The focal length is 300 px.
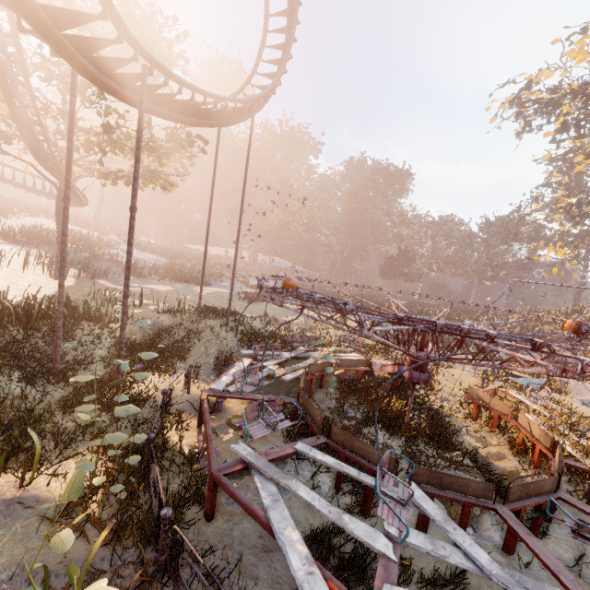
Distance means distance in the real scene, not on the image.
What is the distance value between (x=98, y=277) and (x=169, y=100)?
1766 centimetres

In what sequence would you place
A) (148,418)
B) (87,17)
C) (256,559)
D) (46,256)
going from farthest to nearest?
1. (46,256)
2. (148,418)
3. (87,17)
4. (256,559)

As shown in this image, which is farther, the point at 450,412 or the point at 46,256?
the point at 46,256

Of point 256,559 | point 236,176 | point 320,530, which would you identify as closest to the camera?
point 256,559

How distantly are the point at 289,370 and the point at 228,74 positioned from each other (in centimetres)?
6839

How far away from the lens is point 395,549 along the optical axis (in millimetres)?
4277

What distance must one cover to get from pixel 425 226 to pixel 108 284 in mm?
59392

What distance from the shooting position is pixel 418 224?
209 feet

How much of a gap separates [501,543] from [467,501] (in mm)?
1775

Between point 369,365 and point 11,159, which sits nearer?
point 369,365

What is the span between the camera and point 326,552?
5.23 m

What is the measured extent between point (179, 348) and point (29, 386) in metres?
5.31

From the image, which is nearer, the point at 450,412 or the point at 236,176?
the point at 450,412

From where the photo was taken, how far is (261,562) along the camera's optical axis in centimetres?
472

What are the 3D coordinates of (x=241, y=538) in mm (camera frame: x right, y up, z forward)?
(-915, -4139, 5008)

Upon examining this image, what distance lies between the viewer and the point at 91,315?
44.2ft

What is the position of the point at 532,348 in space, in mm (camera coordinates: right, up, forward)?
(2920, -663, 3629)

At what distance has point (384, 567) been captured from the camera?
400 centimetres

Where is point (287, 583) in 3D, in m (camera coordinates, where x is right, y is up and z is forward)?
(-0.12, -4.39, 4.49)

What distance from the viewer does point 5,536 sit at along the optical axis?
4551 mm

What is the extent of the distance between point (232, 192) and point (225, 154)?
9.64 meters

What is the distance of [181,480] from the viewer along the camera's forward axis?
19.6 feet

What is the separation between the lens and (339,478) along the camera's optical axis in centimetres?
647
